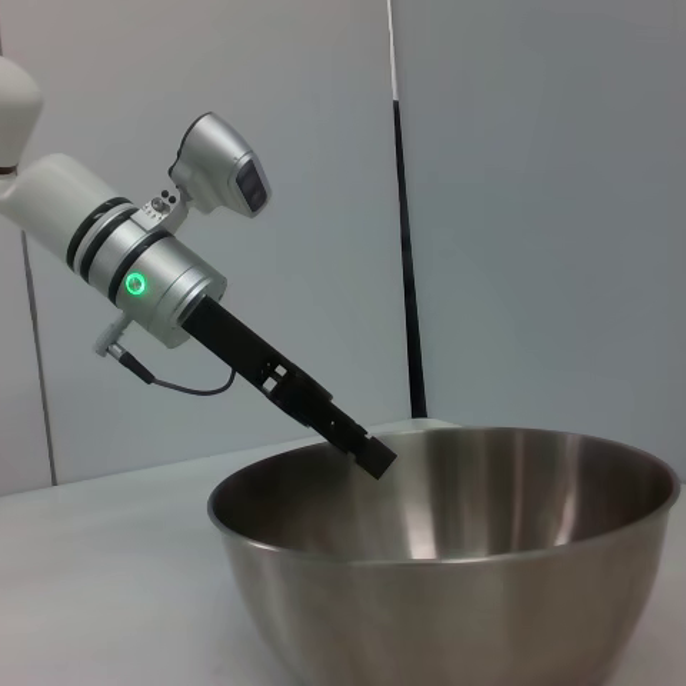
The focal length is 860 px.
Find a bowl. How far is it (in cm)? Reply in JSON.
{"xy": [496, 563], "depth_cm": 31.6}
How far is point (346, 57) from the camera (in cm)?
93.0
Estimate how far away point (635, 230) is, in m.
0.697
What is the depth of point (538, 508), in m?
0.464
